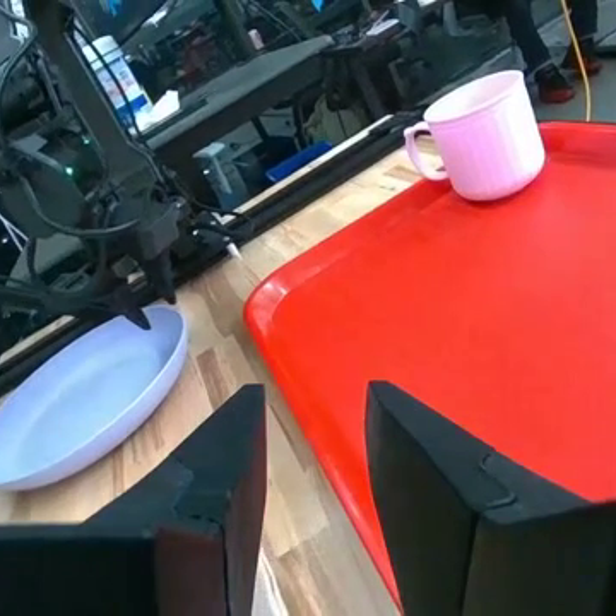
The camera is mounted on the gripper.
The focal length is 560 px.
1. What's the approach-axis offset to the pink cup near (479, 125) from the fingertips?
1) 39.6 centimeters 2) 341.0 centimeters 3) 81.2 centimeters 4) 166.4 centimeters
1)
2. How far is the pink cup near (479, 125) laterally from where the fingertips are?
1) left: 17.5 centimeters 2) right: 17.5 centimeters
2)
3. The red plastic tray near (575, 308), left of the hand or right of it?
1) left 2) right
2)
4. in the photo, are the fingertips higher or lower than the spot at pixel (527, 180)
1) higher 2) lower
2)
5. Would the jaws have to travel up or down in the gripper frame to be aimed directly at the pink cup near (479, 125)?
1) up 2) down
1)
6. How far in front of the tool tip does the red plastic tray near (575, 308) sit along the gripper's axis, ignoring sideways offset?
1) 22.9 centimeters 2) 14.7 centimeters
1)
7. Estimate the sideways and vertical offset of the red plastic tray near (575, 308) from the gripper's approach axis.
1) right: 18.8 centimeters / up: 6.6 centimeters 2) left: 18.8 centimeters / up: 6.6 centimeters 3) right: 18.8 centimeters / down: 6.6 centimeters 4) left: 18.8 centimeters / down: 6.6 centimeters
3)
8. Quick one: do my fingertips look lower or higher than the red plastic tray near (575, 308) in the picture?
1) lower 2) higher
1)
